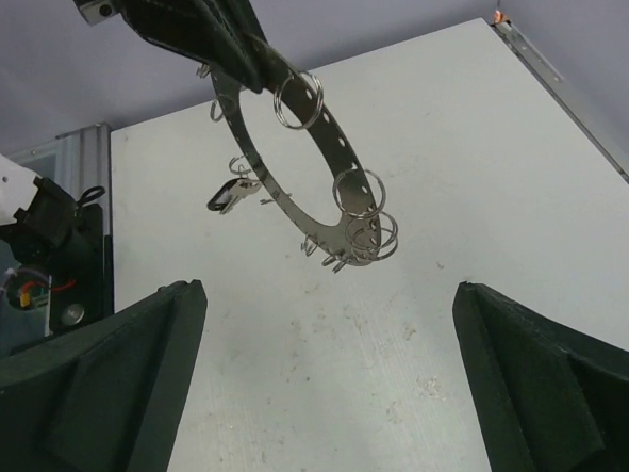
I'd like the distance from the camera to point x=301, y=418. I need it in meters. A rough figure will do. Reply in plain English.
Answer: From the viewpoint of this photo, point x=301, y=418 is 0.50 meters away.
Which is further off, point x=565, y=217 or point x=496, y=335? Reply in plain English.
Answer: As for point x=565, y=217 and point x=496, y=335, the farther away is point x=565, y=217.
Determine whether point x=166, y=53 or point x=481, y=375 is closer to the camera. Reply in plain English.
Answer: Of point x=166, y=53 and point x=481, y=375, the one in front from the camera's view is point x=481, y=375.
